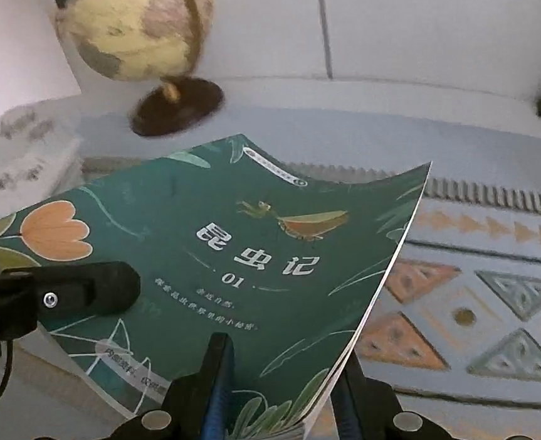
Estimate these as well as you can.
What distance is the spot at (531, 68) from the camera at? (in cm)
I'd say 39.8 cm.
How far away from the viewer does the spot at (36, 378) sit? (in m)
0.279 m, roughly.
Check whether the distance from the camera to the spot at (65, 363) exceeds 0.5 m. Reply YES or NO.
NO
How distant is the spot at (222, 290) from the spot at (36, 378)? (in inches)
Just about 10.0 in.
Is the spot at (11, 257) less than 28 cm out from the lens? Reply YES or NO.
YES
